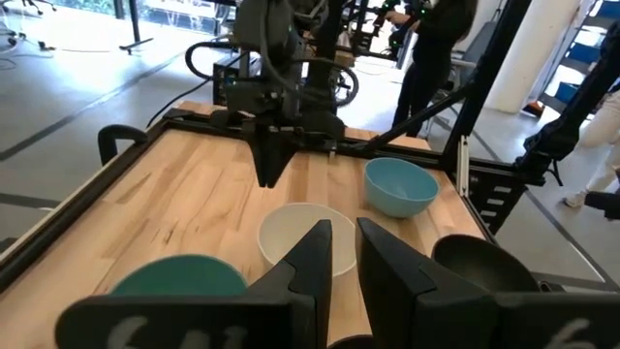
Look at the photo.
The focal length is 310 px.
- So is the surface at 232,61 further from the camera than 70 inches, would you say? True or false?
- True
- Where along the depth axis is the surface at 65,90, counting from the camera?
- 99.4 inches
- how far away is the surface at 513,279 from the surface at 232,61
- 95.0 inches
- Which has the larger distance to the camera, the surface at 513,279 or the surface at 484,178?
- The surface at 484,178
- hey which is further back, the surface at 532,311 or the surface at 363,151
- The surface at 363,151
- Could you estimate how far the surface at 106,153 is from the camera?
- 26.2 inches
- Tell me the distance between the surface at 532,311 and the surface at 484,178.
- 36.3 inches
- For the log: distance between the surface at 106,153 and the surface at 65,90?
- 99.4 inches
